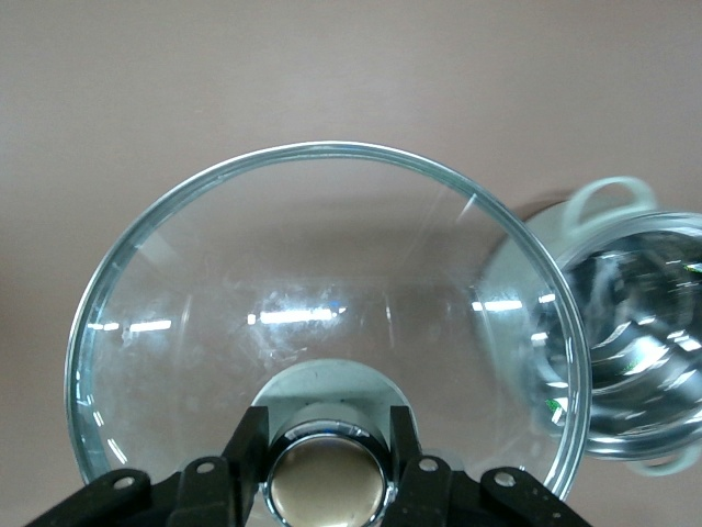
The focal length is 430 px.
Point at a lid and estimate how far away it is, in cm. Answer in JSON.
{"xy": [293, 255], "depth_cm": 42.3}
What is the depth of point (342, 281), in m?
0.423
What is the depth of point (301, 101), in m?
0.445
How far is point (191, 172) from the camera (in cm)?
46.3
